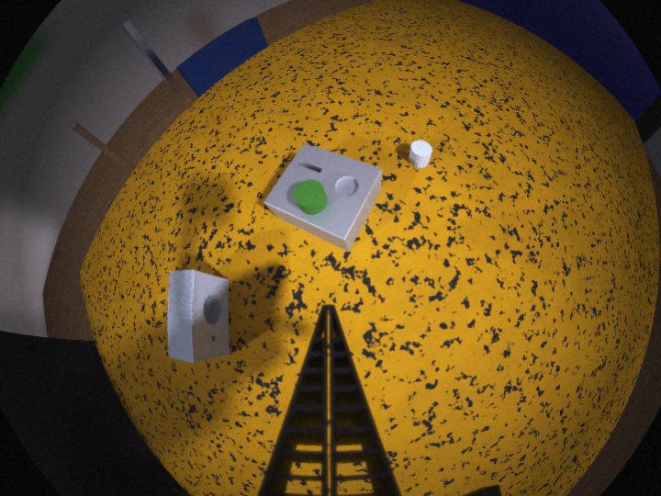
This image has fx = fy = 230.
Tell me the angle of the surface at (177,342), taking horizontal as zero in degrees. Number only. 0
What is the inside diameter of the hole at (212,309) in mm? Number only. 25
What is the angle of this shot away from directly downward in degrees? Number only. 18
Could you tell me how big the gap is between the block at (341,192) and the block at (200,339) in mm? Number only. 74
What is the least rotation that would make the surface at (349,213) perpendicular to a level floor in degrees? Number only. 90
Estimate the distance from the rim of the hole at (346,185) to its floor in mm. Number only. 4
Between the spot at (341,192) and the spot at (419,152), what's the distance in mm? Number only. 83
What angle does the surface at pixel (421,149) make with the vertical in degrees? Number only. 90
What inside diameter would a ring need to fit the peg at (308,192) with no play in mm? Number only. 21
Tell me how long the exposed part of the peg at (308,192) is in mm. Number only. 14
